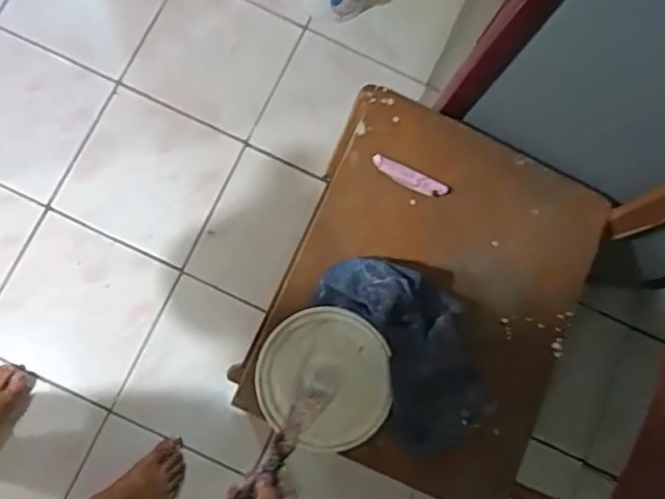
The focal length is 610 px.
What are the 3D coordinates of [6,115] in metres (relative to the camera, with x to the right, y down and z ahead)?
(-0.690, -0.283, 1.263)

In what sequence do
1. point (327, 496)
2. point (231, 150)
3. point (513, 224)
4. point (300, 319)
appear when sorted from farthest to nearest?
point (231, 150) → point (327, 496) → point (513, 224) → point (300, 319)

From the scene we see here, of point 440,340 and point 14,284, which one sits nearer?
point 440,340

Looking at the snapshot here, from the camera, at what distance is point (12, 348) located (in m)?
1.17

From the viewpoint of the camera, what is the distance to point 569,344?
1.35 m

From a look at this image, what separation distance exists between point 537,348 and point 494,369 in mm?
81

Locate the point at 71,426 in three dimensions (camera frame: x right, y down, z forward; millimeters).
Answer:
(-506, 345, 1166)

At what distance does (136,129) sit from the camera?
1.29m

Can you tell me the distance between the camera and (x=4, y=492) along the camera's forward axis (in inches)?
43.74

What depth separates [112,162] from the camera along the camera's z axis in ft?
4.18

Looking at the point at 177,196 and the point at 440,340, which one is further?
the point at 177,196

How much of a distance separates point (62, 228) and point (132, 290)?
19.4 cm

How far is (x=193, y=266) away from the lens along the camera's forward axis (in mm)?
1239

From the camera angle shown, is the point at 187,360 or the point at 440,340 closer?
the point at 440,340

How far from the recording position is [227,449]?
1171 millimetres

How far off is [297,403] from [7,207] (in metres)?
0.85

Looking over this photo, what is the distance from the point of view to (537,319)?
2.916 feet

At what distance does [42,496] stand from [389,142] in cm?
90.6

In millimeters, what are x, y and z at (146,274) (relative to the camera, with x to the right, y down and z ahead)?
(-378, 50, 1231)

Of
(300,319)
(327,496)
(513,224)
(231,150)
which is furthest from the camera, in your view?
(231,150)

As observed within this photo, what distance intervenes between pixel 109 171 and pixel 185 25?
362mm

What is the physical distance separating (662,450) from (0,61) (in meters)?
1.38

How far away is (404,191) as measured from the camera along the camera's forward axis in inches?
34.84
